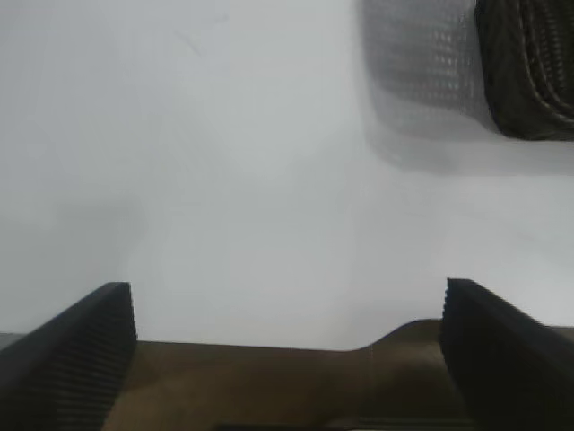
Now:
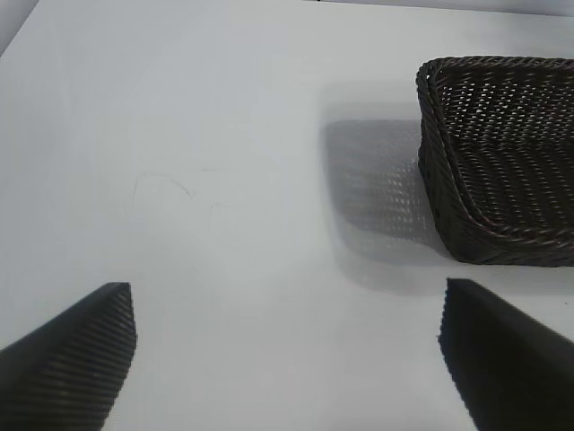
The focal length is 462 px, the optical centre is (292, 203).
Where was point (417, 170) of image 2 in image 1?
[472, 19]
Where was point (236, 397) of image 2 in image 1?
[257, 281]
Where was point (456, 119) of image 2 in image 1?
out of view
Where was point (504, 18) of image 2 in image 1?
out of view
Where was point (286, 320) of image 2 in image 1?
[309, 202]
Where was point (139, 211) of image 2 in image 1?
[140, 73]
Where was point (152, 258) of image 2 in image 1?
[159, 130]
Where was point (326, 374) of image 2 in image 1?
[350, 260]
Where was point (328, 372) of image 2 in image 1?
[352, 257]
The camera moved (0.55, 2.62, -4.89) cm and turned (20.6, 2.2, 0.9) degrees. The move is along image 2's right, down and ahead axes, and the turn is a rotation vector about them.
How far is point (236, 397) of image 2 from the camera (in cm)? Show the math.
Match in image 1: (257, 281)
Lens distortion: small
Corrected for the turn = (257, 281) rotated by (-20.6, -2.2, -0.9) degrees = (236, 473)
Parallax in y = 473 - 397 = 76 px
Pixels from centre = 473 - 203 = 270 px
Depth = (focal length × move down - pixels from centre × move ahead) / parallax = (462 × 2.62 - 270 × (-4.89)) / 76 = (1210.44 - (-1320.3)) / 76 = 2530.74 / 76 = 33.3 cm
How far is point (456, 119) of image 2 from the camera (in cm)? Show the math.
Match in image 1: out of view, so can't triangulate
Depth ≈ 46.6 cm
